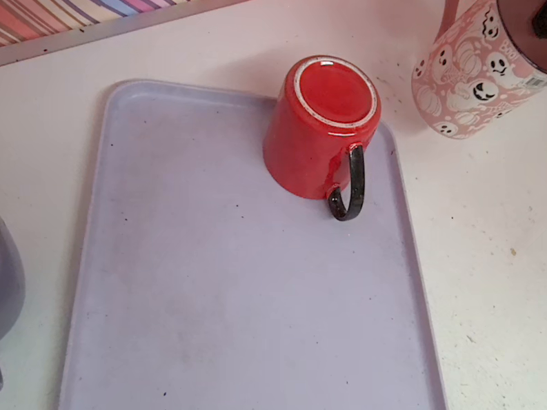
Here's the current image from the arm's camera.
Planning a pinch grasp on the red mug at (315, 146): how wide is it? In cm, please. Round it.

About 8 cm

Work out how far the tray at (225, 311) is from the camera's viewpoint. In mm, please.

About 351 mm

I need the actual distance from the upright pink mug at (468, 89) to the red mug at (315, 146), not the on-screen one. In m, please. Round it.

About 0.14 m

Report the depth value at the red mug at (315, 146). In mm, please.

About 365 mm

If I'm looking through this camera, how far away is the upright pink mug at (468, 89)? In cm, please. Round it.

About 38 cm

